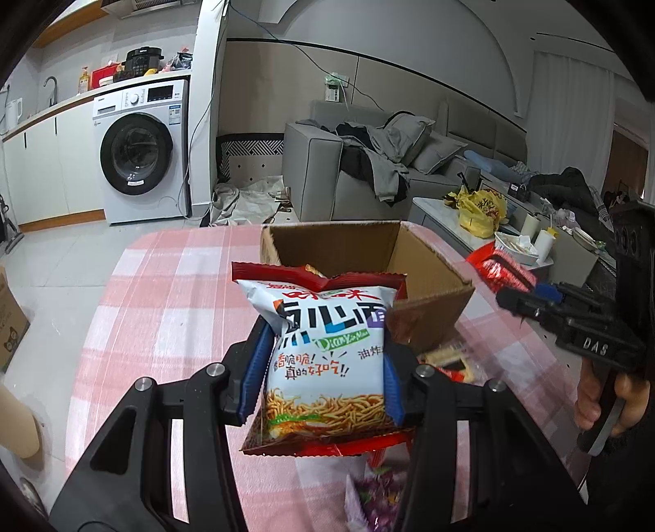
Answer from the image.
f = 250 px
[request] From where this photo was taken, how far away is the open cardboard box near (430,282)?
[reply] Approximately 30.7 cm.
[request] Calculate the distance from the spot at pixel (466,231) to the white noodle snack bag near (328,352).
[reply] Roughly 103.7 cm in a straight line.
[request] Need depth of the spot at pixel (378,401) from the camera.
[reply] I'd estimate 7.5 cm.
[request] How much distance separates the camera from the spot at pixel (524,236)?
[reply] Roughly 79.4 cm.
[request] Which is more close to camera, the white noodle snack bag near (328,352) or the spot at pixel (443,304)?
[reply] The white noodle snack bag near (328,352).
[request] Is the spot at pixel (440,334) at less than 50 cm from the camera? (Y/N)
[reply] Y
